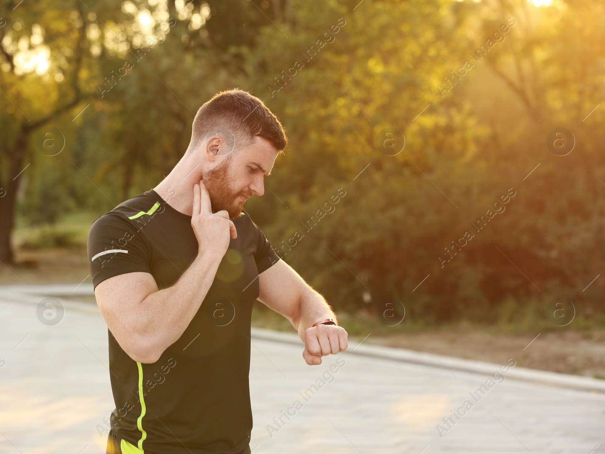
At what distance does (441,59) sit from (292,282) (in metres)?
25.3

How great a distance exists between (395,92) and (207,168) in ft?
79.5

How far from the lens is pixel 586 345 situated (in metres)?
21.3

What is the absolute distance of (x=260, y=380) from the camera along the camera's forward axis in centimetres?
1677

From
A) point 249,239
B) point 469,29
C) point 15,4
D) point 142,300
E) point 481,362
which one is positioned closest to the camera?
point 142,300

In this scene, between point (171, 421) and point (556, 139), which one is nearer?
point (171, 421)

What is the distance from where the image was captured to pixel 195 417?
4.39 meters

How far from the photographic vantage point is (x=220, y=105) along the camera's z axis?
184 inches

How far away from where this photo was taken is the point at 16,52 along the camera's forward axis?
4855 cm

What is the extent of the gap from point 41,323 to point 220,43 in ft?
58.7

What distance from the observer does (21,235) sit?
7509cm

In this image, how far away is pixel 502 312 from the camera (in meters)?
26.2

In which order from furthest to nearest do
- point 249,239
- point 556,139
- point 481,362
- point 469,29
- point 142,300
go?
point 469,29
point 556,139
point 481,362
point 249,239
point 142,300

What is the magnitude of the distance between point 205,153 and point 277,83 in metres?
26.8

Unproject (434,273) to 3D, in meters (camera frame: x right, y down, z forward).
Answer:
(2.45, 0.87, 26.92)

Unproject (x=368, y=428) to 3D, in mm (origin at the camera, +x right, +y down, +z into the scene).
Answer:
(572, 1749, 12561)

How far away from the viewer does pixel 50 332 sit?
24666mm

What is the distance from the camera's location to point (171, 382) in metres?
4.36

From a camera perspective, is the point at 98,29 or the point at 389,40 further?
the point at 98,29

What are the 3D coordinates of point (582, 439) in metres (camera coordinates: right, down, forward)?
(2.32, 1.76, 11.96)

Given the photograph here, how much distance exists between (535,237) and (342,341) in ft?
75.4

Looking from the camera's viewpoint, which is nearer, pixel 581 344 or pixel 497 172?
pixel 581 344

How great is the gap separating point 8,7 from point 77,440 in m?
36.9
